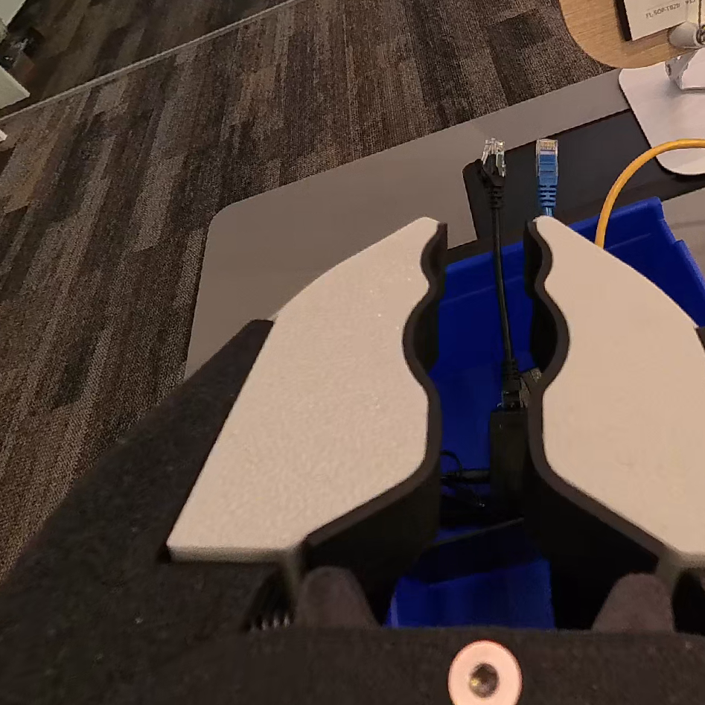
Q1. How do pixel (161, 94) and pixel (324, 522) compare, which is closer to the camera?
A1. pixel (324, 522)

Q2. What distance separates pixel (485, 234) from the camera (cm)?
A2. around 48.4cm

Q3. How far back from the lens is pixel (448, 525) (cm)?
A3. around 37.8cm

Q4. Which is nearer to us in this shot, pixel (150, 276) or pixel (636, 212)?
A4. pixel (636, 212)

